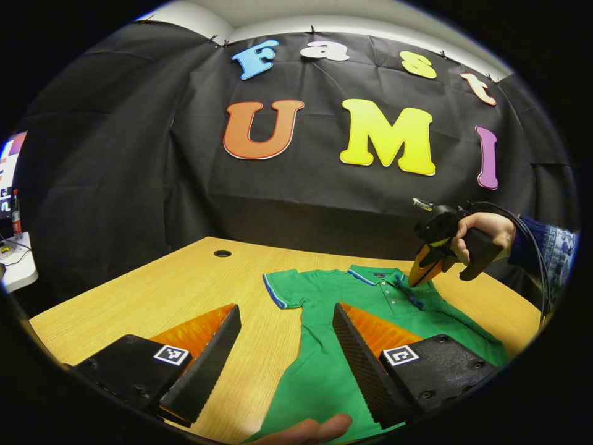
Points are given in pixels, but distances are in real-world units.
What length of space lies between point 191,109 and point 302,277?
85.1 centimetres

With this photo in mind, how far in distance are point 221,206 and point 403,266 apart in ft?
2.22

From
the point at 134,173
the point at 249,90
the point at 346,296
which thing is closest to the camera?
the point at 346,296

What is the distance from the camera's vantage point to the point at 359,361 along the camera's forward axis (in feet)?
0.25

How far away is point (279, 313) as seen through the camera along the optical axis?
0.972 feet

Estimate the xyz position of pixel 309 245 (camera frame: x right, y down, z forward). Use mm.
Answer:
(44, 88, 671)

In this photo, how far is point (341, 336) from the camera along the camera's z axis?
11.6 centimetres

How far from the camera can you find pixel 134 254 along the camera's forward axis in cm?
55.9

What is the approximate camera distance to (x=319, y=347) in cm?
21.8

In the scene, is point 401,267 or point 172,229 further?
point 172,229

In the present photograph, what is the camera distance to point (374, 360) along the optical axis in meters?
0.07

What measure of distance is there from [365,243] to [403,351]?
60.8 cm

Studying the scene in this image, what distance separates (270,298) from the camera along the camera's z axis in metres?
0.34

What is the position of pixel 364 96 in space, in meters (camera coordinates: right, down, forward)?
(0.257, -0.543, 0.571)

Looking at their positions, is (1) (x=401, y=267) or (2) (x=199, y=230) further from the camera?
(2) (x=199, y=230)

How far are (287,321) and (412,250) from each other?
0.56m

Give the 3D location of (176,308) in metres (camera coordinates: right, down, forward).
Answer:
(-0.198, 0.161, 0.254)

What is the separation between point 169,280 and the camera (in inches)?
13.47

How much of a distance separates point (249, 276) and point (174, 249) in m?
0.50

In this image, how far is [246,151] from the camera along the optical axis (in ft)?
2.14

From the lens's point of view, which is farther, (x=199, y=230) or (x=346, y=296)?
(x=199, y=230)

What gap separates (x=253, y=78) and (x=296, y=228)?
786mm

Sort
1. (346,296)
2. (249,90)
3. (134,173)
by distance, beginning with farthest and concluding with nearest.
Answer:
(249,90)
(134,173)
(346,296)
